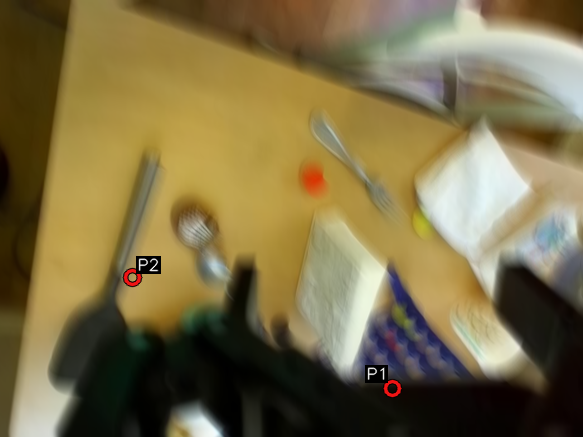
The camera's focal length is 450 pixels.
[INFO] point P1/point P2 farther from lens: point P2
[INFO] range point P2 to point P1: 58.9cm
